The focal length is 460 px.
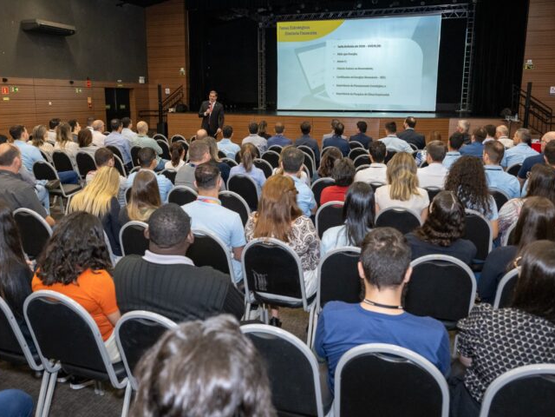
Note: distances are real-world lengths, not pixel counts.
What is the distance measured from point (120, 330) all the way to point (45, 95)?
13.1 metres

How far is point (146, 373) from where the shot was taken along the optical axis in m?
0.83

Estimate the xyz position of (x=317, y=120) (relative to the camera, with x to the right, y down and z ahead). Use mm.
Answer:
(1117, -2438, 12803)

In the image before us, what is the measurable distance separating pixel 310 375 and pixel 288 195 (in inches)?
64.4

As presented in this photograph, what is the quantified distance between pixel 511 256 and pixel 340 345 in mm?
1427

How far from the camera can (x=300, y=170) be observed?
494 cm

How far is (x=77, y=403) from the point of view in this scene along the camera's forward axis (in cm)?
273

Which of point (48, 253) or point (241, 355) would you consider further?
point (48, 253)

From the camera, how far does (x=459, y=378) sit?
2.07 meters

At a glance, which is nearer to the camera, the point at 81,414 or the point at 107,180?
the point at 81,414

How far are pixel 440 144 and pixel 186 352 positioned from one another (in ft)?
16.3

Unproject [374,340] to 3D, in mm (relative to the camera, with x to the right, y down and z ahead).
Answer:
(372, 505, 1780)

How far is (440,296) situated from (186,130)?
1258 centimetres

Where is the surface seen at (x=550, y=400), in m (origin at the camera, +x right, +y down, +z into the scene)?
(0.89, 0.62, 1.51)

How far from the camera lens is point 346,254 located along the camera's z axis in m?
2.72

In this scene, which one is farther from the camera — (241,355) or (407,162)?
(407,162)

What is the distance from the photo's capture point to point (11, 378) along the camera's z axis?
2.98 meters

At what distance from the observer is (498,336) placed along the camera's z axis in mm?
1731

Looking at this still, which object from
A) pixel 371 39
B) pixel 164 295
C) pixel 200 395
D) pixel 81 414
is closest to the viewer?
pixel 200 395

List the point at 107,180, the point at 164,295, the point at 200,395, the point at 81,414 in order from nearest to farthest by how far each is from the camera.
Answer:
the point at 200,395 < the point at 164,295 < the point at 81,414 < the point at 107,180

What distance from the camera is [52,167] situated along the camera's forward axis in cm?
615

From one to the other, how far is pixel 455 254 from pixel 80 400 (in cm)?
244

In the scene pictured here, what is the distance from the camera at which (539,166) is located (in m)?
3.65
